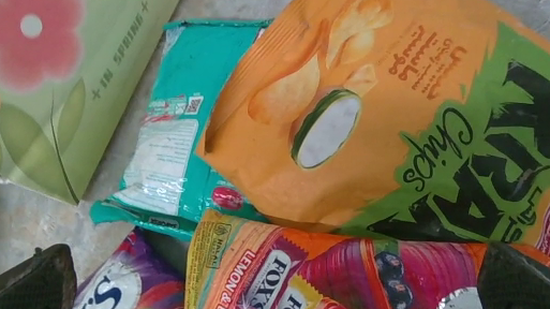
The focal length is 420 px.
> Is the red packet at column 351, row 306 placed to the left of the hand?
Nope.
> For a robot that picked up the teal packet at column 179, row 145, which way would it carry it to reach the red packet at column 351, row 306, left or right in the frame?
Right.
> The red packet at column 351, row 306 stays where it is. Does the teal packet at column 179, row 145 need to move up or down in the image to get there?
Down.
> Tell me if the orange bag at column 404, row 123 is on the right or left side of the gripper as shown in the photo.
Right.
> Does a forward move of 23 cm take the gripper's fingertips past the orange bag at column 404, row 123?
Yep.
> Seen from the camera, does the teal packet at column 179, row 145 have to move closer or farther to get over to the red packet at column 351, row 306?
Closer.
